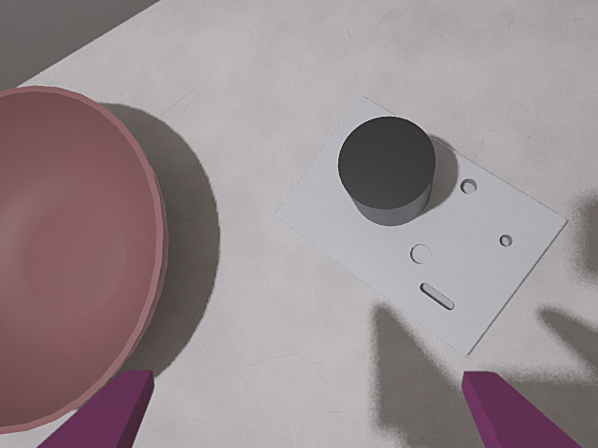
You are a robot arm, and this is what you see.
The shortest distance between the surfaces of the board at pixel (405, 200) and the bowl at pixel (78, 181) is 5 centimetres.
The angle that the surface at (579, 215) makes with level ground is 0°.
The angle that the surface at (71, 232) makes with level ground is 0°.
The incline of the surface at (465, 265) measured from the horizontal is 0°.
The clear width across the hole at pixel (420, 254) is 1 centimetre.
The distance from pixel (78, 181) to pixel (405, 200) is 18 centimetres.
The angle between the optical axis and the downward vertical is 16°.
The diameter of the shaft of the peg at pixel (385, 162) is 4 centimetres.
